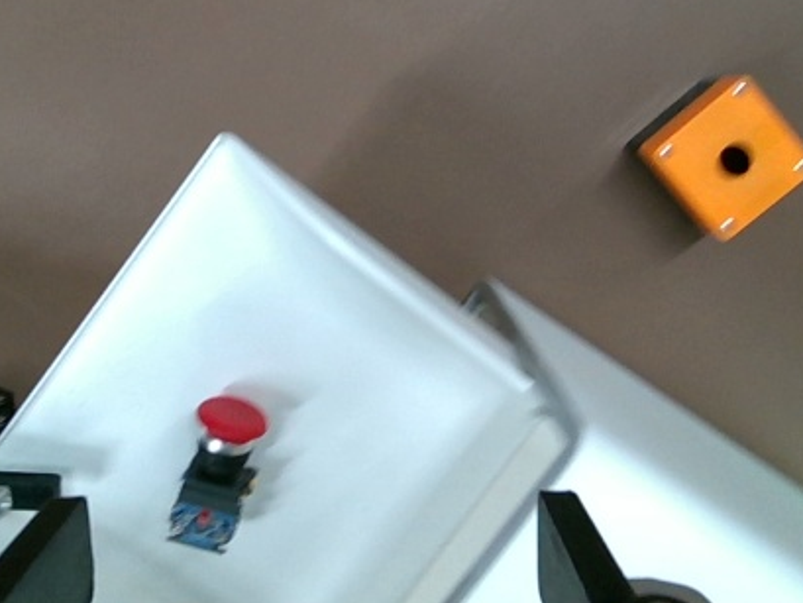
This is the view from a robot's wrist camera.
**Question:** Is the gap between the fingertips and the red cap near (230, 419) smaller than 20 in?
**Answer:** yes

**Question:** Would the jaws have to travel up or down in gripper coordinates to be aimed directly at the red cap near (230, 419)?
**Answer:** down

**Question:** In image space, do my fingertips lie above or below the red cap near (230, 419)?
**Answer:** below

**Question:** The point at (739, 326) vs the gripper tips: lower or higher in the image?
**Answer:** higher

